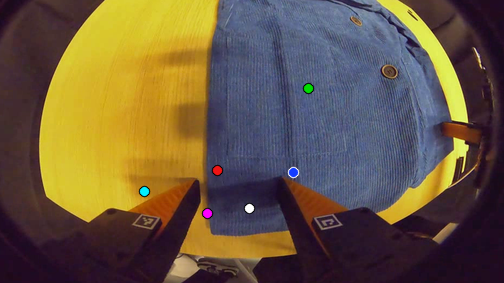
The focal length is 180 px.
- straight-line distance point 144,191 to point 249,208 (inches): 4.4
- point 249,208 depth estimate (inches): 6.0
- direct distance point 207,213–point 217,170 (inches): 2.1
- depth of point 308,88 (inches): 6.4
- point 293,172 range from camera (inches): 6.1
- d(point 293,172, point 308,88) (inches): 3.7
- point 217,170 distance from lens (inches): 6.1
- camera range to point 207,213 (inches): 6.1
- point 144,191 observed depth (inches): 6.0
